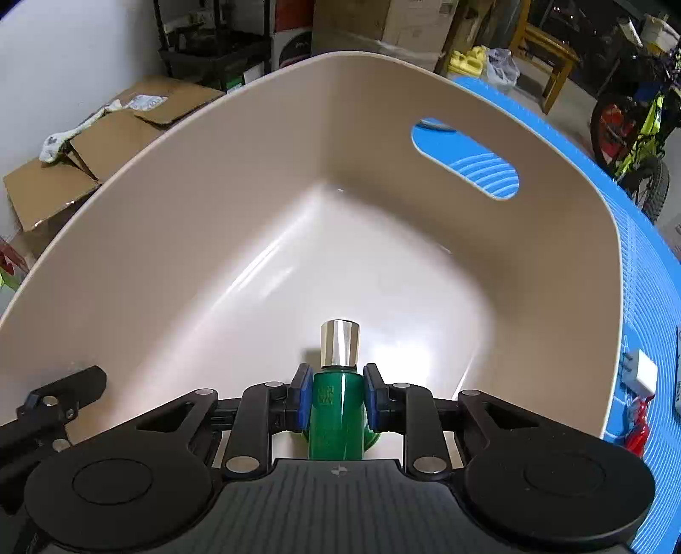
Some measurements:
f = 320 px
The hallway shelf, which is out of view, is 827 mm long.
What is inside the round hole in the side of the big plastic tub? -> The hole is oblong, not round; blue surface shows through it.
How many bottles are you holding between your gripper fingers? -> One
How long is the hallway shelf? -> 827 mm
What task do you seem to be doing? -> You seem to be putting a small bottle into a plastic tub or taking it out.
Which one's nearer, the bin at (169, 204) or the spot at pixel (411, 171)? -> bin at (169, 204)
